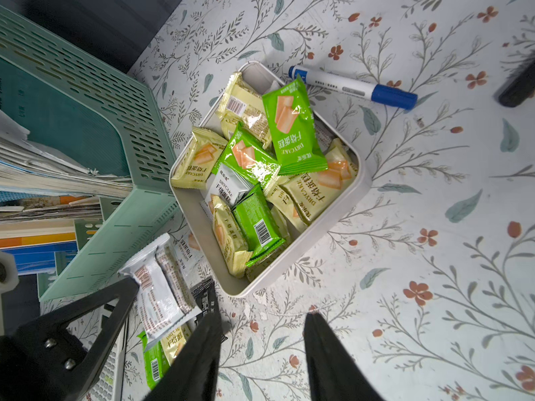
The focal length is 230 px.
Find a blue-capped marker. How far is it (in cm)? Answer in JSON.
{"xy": [385, 95], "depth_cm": 21.8}
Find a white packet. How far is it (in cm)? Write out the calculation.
Pixel: (166, 304)
Endpoints: (140, 250), (173, 329)
Apparent span = sqrt((173 - 140)**2 + (329 - 250)**2) = 86 px
Real span ~ 7.6 cm
Distance = focal length * real span / apparent span = 230 * 7.6 / 86 = 20.3 cm
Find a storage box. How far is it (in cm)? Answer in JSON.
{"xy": [259, 77], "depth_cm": 28.1}
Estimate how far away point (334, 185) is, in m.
0.211
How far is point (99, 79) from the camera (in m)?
0.359
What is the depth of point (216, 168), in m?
0.314
